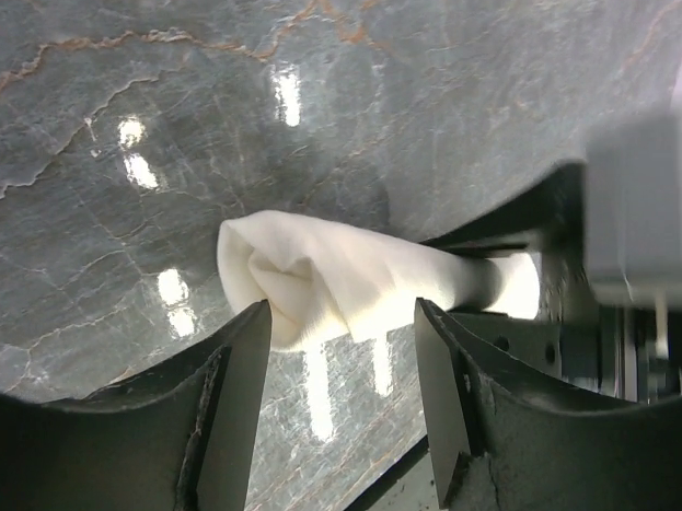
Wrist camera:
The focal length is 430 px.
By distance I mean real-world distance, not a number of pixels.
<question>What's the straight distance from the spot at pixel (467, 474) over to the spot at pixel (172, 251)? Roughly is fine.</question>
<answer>5 inches.</answer>
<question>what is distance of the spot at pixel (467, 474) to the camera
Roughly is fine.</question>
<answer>3 inches.</answer>
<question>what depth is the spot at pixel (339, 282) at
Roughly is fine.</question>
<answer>6 inches.</answer>
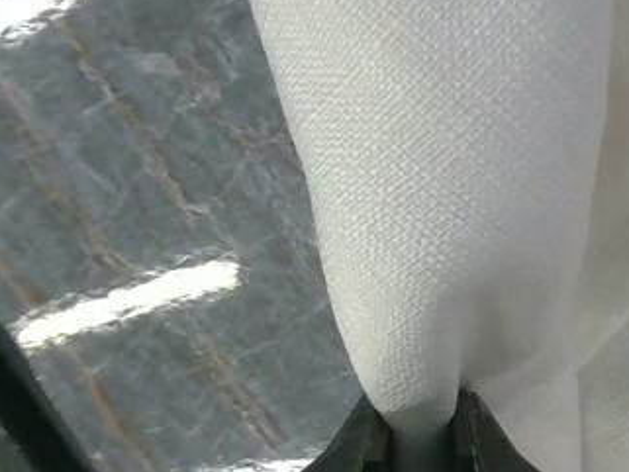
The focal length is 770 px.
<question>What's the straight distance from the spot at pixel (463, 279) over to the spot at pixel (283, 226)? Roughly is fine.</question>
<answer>3 inches.</answer>
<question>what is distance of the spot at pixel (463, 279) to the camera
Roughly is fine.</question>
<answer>4 inches.</answer>
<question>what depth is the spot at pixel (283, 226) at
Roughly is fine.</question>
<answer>7 inches.</answer>
